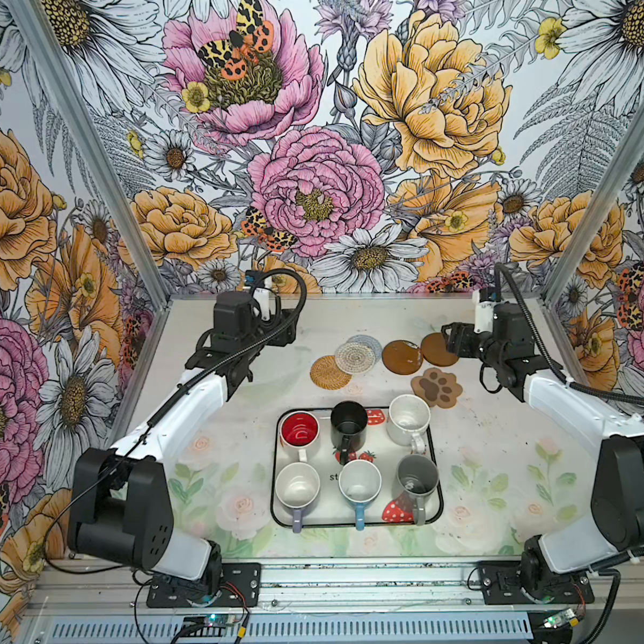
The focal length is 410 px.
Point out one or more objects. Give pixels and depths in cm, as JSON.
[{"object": "red interior mug", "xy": [300, 429], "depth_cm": 93.1}, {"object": "white mug purple handle", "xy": [298, 485], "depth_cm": 85.4}, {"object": "white tray with strawberries", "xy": [323, 484], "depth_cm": 87.7}, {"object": "black mug", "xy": [349, 419], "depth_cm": 92.1}, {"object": "grey mug", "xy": [418, 476], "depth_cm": 84.9}, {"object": "white mug blue handle", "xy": [361, 485], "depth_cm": 85.9}]
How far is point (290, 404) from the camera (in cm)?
100.8
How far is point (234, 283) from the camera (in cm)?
126.1
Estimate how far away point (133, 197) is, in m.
1.037
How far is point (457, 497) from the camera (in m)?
0.863
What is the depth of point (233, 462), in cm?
91.6
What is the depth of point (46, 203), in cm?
79.5
